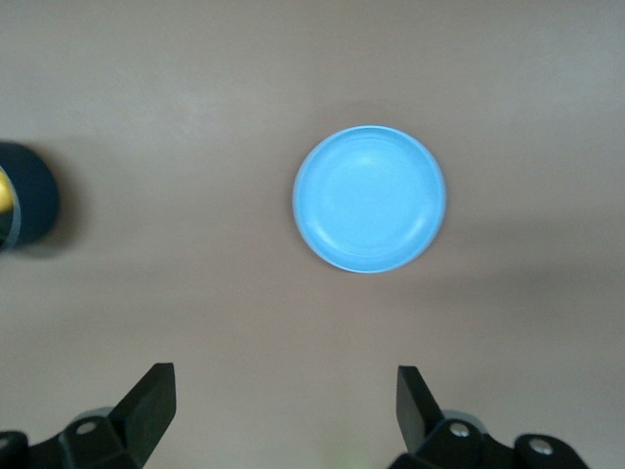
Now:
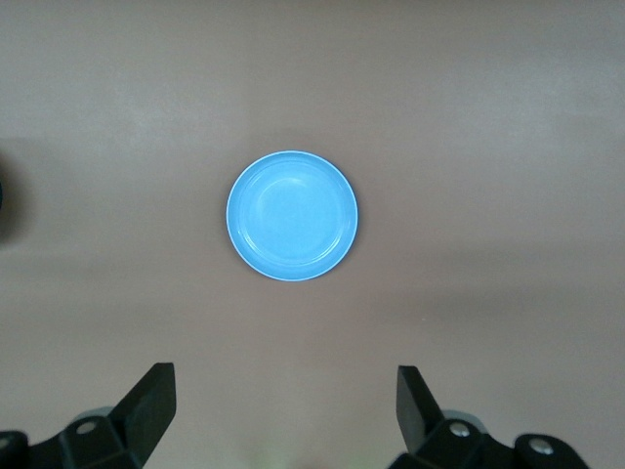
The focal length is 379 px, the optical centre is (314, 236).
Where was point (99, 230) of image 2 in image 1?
[157, 228]
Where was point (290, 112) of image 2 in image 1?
[359, 82]
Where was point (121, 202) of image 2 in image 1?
[179, 197]
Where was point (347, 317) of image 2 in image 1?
[432, 309]
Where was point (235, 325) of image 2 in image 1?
[308, 324]
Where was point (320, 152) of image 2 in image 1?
[396, 125]
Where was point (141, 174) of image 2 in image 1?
[198, 165]
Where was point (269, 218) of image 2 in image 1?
[340, 204]
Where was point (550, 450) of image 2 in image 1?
on the gripper
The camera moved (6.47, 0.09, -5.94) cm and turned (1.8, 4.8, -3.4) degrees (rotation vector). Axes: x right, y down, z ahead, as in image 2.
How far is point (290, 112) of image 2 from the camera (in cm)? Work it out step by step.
Match in image 1: (359, 82)
Lens distortion: small
With the camera's turn undone = (359, 82) rotated by (-1.8, -4.8, 3.4) degrees = (335, 99)
Parallax in x = 335 - 290 = 45 px
Pixels from centre = 335 - 314 = 21 px
Depth = (focal length * move right - pixels from centre * move ahead) / parallax = (379 * 6.47 - 21 * (-5.94)) / 45 = (2452.13 - (-124.74)) / 45 = 2576.87 / 45 = 57.3 cm
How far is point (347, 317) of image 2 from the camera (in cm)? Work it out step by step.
Match in image 1: (432, 309)
Lens distortion: small
With the camera's turn undone = (432, 309) rotated by (-1.8, -4.8, 3.4) degrees = (394, 326)
Parallax in x = 394 - 347 = 47 px
Pixels from centre = 394 - 314 = 80 px
Depth = (focal length * move right - pixels from centre * move ahead) / parallax = (379 * 6.47 - 80 * (-5.94)) / 47 = (2452.13 - (-475.2)) / 47 = 2927.33 / 47 = 62.3 cm
